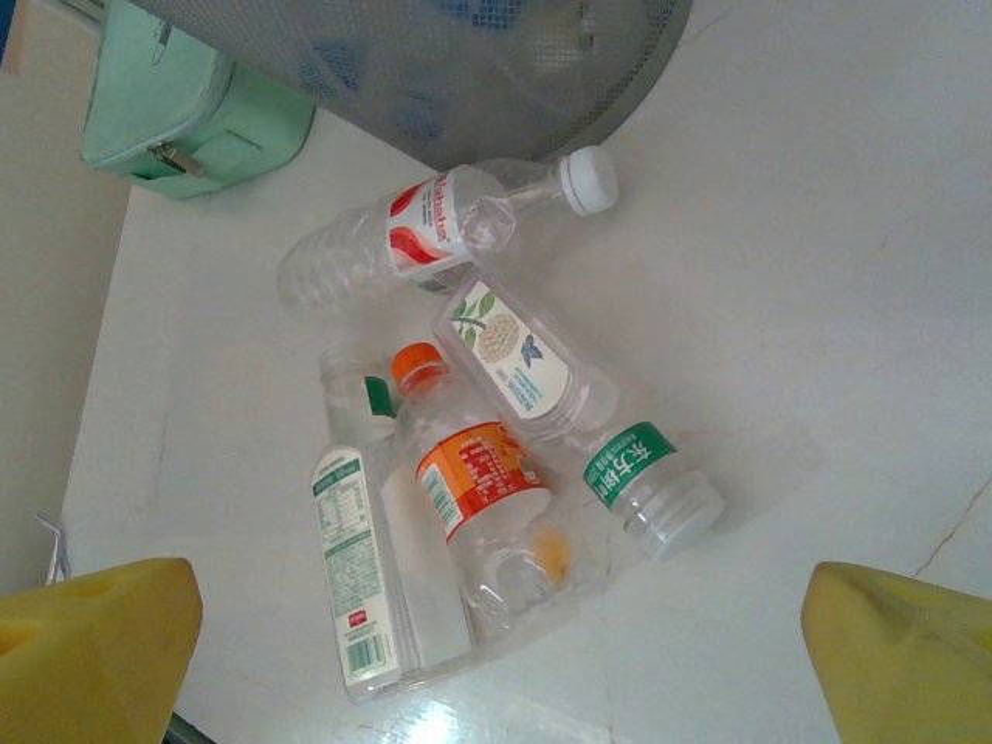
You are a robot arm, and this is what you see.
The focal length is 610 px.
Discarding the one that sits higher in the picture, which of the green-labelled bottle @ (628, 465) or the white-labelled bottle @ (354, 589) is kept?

The white-labelled bottle.

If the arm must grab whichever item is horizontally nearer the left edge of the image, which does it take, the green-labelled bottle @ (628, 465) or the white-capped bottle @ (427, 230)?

The white-capped bottle.

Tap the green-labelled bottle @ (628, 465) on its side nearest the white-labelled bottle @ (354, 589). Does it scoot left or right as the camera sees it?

Right.

